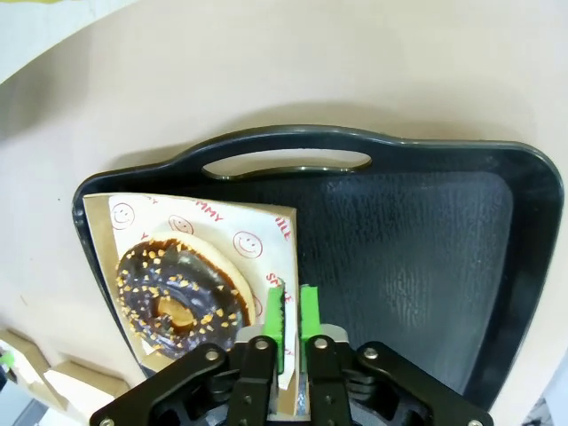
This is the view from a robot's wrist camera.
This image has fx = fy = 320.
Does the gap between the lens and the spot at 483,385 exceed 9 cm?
yes
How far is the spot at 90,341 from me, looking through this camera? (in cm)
29.2 cm
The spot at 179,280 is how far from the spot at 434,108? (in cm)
15.0 cm
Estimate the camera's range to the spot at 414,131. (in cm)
14.8 cm
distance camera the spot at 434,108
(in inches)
5.5 in
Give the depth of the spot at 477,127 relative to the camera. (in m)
0.139 m
